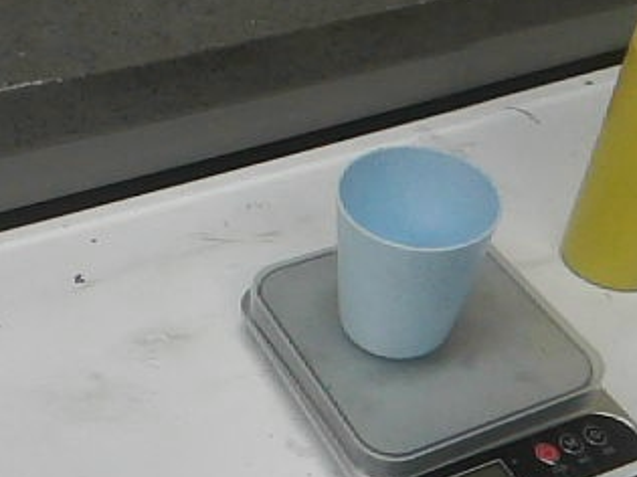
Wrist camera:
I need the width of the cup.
6.5 centimeters.
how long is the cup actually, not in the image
9.8 centimeters.
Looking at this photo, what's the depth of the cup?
47.9 centimeters.
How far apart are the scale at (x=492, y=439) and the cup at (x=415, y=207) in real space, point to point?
11.8 centimeters.
